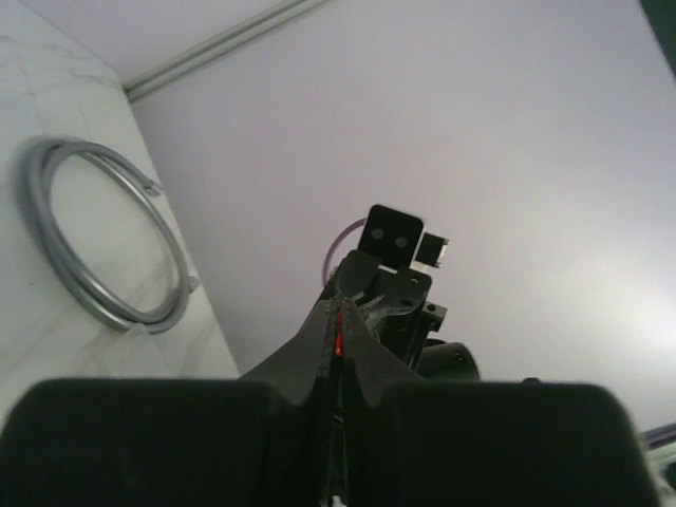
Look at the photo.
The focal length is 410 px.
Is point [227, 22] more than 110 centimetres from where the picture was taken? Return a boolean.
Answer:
False
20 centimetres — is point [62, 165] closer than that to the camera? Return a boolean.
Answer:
False
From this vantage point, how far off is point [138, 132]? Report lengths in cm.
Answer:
76.2 centimetres.
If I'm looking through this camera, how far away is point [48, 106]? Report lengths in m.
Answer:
0.527 metres.
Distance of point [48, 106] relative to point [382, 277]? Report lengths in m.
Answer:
0.523 metres.
